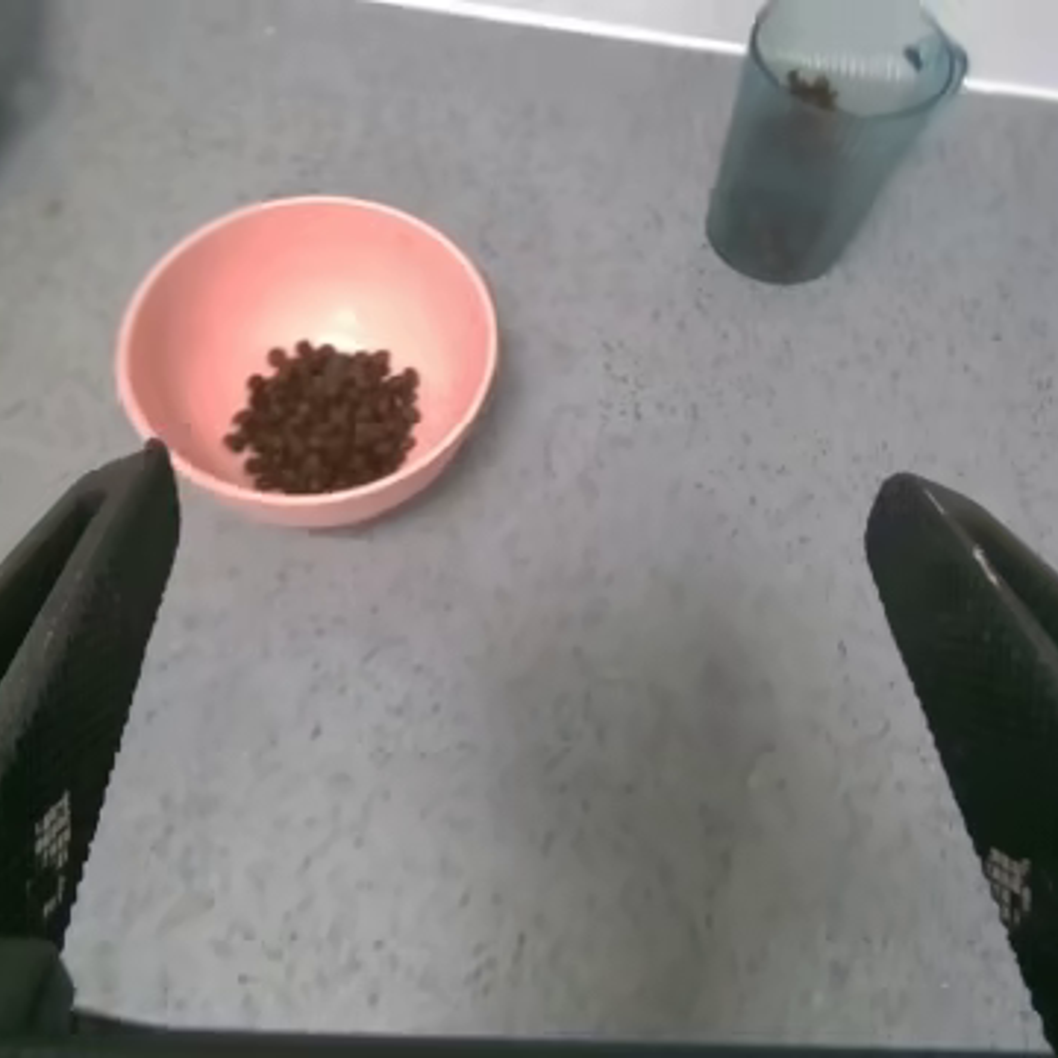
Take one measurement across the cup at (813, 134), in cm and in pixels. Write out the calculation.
True span ≈ 7.4 cm
Edge pixels: (732, 115), (904, 156)
Apparent span = √((904 − 732)² + (156 − 115)²) = 177 px
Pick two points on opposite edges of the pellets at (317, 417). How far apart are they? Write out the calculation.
True span ≈ 8.3 cm
Edge pixels: (233, 417), (418, 417)
Apparent span = 418 − 233 = 185 px
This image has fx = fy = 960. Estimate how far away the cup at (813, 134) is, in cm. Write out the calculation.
Depth = focal length × true span / apparent span = 960 × 7.4 / 177 = 40.1 cm
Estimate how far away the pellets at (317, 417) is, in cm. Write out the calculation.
Depth = focal length × true span / apparent span = 960 × 8.3 / 185 = 43.1 cm
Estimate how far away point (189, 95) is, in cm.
54.2
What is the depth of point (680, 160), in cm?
51.8
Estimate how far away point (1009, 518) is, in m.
0.418
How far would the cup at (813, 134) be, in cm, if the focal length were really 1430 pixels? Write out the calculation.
Depth = focal length × true span / apparent span = 1430 × 7.4 / 177 = 59.8 cm
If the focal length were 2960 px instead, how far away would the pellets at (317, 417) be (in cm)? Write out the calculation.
Depth = focal length × true span / apparent span = 2960 × 8.3 / 185 = 132.8 cm
